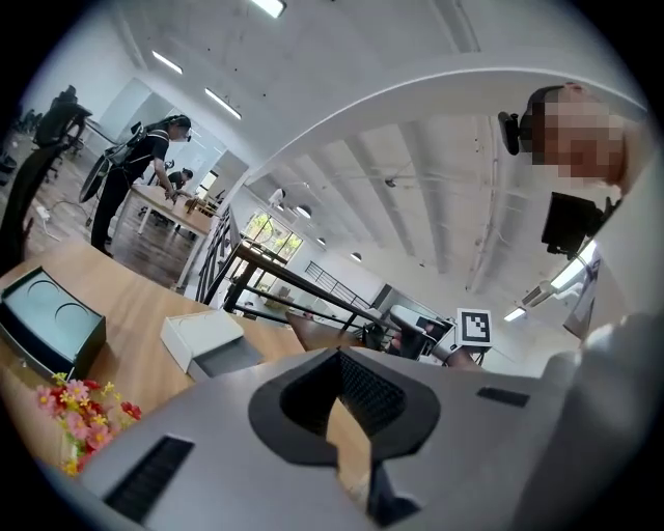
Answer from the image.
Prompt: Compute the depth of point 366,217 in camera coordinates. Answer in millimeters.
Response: 5231 mm

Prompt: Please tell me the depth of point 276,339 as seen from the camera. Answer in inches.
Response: 29.0 in

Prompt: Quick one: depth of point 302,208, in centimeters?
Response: 419.7 cm

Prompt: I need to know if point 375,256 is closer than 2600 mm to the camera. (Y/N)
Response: N

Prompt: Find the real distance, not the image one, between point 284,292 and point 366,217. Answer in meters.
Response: 5.720 m

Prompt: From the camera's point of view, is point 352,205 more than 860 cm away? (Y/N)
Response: N

